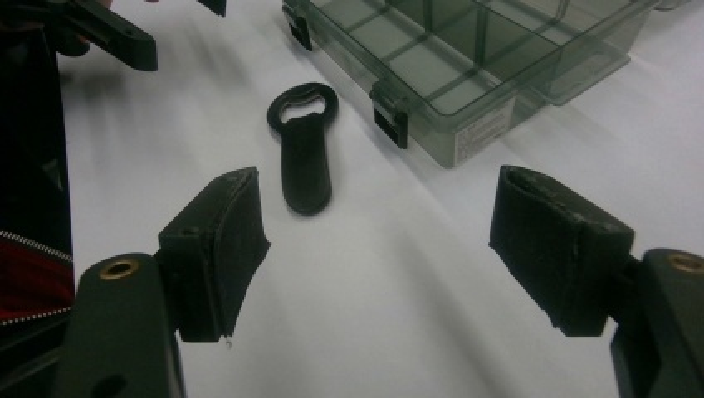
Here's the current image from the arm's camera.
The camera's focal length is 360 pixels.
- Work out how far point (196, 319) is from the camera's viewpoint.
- 2.9 inches.
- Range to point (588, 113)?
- 7.3 inches.
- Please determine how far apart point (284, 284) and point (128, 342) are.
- 4.8 inches.
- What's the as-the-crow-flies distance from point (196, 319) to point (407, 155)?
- 5.8 inches.
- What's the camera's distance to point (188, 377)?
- 6.3 inches.
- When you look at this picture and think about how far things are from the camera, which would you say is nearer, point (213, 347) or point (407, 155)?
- Point (213, 347).
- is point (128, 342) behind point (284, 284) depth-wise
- No.
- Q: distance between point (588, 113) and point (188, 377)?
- 9.2 inches.
